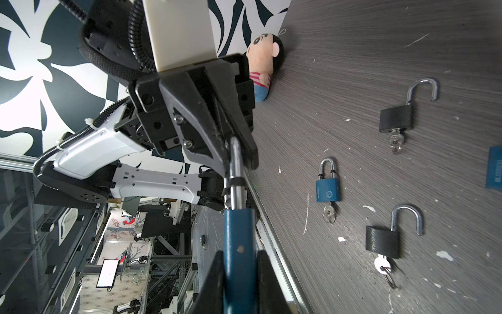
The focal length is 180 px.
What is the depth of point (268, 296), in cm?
6.3
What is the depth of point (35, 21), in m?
0.459
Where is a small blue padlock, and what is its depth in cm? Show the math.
Position in the image: (326, 185)
Edges: (326, 158), (328, 201)
Size in pixels = √((328 − 326)² + (201 − 158)²) = 43 px
Real size ≈ 7.4 cm
Depth = focal length × real size ÷ size in pixels = 180 × 7.4 ÷ 43 = 31.0 cm
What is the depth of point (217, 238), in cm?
65.3
